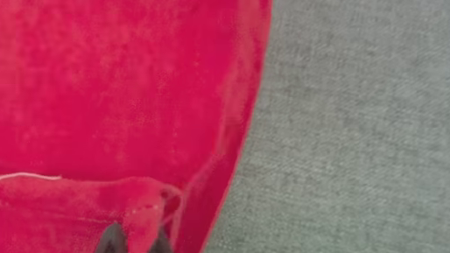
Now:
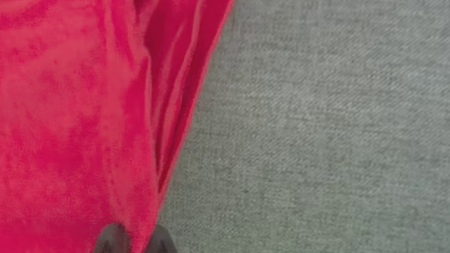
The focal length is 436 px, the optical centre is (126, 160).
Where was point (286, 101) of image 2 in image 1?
out of view
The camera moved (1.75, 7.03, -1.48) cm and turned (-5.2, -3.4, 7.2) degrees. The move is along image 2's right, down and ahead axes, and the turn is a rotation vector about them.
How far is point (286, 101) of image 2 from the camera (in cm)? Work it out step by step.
Match in image 1: out of view, so can't triangulate
Depth ≈ 12.1 cm
